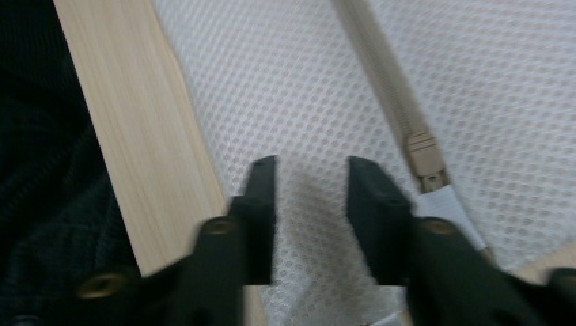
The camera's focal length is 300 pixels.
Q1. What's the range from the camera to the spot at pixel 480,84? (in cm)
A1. 11.4

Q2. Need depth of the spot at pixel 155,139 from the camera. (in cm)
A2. 13.7

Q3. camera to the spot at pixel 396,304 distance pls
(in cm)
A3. 10.1

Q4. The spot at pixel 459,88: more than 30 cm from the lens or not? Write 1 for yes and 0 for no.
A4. 0

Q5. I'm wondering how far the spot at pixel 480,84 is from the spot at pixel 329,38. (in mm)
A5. 62

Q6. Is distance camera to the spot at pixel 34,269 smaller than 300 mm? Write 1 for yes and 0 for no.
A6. 1

